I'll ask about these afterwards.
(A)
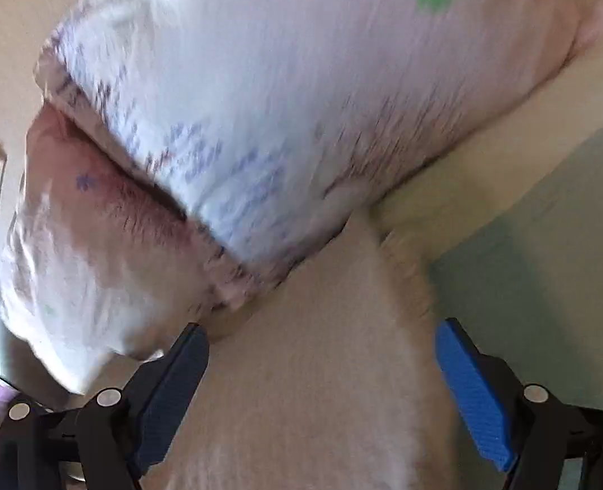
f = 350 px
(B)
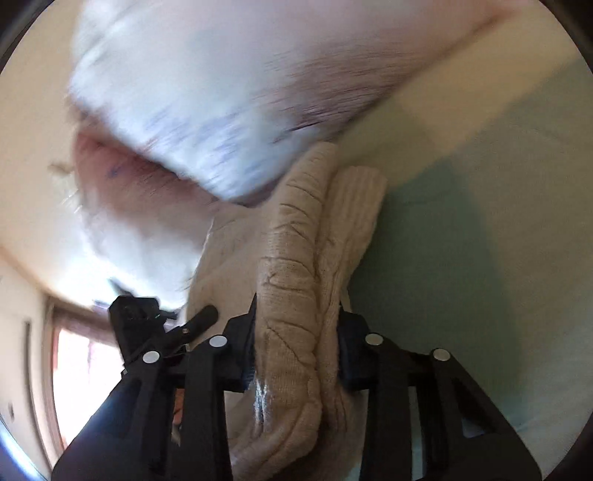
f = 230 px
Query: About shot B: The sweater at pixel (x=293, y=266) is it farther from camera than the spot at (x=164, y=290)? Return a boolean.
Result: False
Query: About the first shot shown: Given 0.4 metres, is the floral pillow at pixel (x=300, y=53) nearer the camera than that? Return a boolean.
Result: True
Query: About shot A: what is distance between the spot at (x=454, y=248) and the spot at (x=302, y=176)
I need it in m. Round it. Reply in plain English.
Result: roughly 0.13 metres
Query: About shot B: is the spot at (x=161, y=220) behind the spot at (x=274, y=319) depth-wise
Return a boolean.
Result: True
